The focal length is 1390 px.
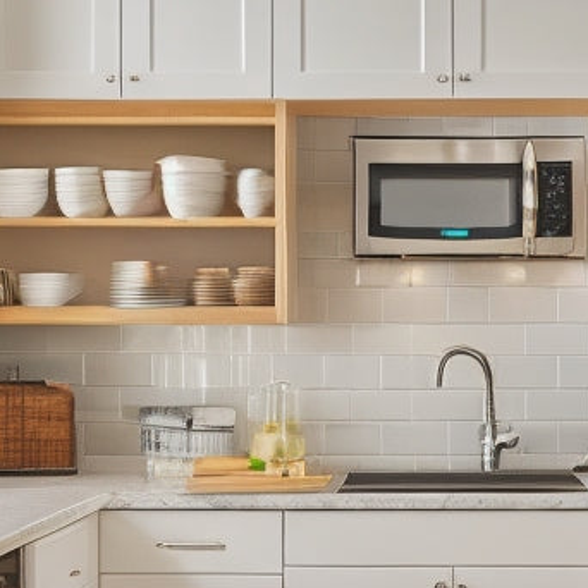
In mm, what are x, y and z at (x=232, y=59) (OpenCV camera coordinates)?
(-166, -653, 4019)

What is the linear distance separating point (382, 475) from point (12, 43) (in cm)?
163

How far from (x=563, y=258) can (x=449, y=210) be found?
0.38 meters

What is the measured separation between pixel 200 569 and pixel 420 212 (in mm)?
1275

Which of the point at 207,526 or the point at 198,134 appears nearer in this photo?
the point at 207,526

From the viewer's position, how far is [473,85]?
155 inches

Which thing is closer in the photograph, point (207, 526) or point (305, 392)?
point (207, 526)

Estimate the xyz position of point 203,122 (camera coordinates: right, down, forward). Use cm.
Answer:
(-25, -49, 411)

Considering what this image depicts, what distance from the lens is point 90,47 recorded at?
4.06 metres

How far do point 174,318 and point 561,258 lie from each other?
3.87ft

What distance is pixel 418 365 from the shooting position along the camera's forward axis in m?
4.33

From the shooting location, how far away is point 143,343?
4.44 metres

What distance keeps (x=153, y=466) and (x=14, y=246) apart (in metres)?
0.86

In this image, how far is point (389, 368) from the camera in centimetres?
435

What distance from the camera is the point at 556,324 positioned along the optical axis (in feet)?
14.1

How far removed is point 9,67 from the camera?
4.07 m

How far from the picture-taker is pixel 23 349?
4.47 meters

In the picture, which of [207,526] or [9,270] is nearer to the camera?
[207,526]

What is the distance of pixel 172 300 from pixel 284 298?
1.14 feet

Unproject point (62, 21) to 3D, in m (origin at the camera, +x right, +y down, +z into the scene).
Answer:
(-0.64, -0.75, 4.07)

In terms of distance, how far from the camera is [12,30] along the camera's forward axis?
4.08 meters
